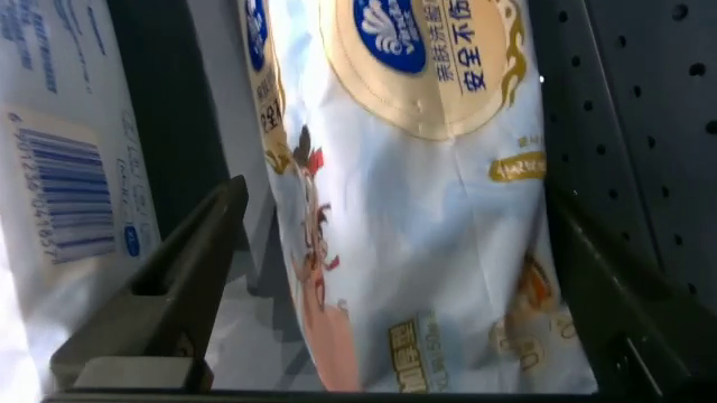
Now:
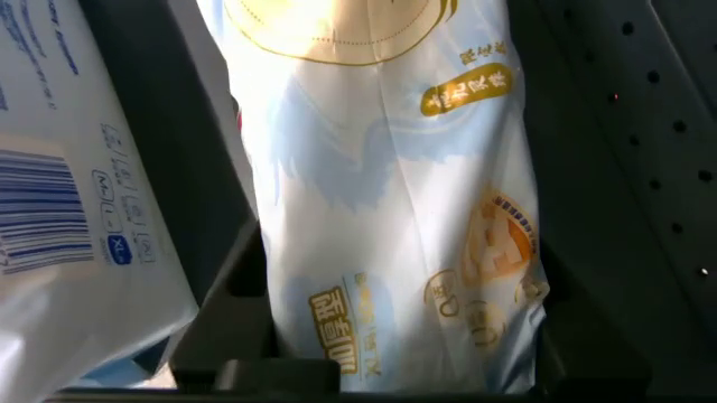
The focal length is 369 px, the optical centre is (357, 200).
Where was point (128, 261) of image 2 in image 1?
[137, 252]
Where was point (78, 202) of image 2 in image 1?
[107, 192]
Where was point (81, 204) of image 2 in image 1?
[109, 195]
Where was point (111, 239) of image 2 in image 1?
[127, 230]
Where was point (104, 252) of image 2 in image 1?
[122, 244]
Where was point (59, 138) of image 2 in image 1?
[93, 124]
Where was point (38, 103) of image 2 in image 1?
[78, 87]
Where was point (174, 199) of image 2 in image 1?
[161, 186]
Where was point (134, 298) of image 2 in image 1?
hidden
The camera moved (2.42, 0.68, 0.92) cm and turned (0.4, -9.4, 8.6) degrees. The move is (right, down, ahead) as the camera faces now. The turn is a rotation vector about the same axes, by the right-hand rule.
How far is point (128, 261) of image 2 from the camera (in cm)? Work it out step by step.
Match in image 1: (137, 252)
Lens distortion: small
With the camera's turn undone = (137, 252) rotated by (-0.4, 9.4, -8.6) degrees = (221, 276)
Parallax in x = 221 - 128 = 93 px
Pixels from centre = 221 - 357 = -136 px
Depth = (focal length * move right - pixels from centre * move ahead) / parallax = (369 * 2.42 - (-136) * 0.92) / 93 = (892.98 - (-125.12)) / 93 = 1018.1 / 93 = 10.9 cm
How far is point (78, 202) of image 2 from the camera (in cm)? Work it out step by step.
Match in image 1: (107, 192)
Lens distortion: small
With the camera's turn undone = (107, 192) rotated by (-0.4, 9.4, -8.6) degrees = (189, 225)
Parallax in x = 189 - 78 = 111 px
Pixels from centre = 189 - 357 = -168 px
Depth = (focal length * move right - pixels from centre * move ahead) / parallax = (369 * 2.42 - (-168) * 0.92) / 111 = (892.98 - (-154.56)) / 111 = 1047.54 / 111 = 9.4 cm
